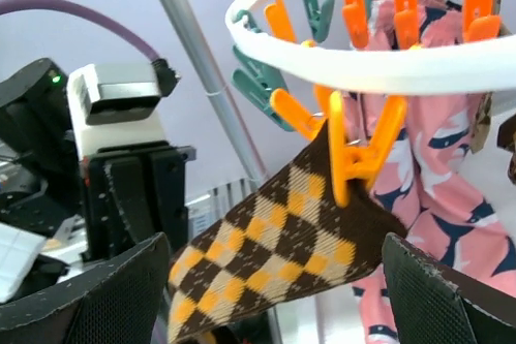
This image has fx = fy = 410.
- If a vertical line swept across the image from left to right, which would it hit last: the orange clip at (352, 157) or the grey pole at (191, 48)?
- The orange clip.
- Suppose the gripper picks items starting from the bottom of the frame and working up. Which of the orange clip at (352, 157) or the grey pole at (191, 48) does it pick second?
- The grey pole.
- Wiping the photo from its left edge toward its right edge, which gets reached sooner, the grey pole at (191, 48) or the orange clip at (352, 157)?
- The grey pole.
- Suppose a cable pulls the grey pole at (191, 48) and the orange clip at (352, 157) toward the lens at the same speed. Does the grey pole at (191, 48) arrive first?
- No.
